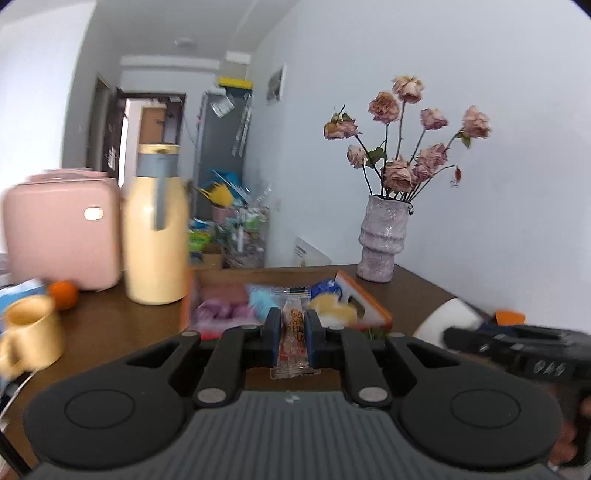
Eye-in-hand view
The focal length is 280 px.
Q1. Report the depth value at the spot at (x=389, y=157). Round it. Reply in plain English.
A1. 100cm from the camera.

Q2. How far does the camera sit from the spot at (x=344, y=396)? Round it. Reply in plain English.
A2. I'd estimate 6cm.

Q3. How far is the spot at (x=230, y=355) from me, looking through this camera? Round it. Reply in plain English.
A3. I'd estimate 8cm.

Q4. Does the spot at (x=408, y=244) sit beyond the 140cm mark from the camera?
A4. No

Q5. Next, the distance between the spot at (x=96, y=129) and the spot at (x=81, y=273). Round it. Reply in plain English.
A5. ~378cm

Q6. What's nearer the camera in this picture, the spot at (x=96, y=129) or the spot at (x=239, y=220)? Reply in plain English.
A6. Pretty sure it's the spot at (x=239, y=220).

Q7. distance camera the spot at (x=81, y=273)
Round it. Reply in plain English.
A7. Looks like 45cm.

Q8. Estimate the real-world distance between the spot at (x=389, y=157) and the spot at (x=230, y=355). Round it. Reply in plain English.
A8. They're about 108cm apart.

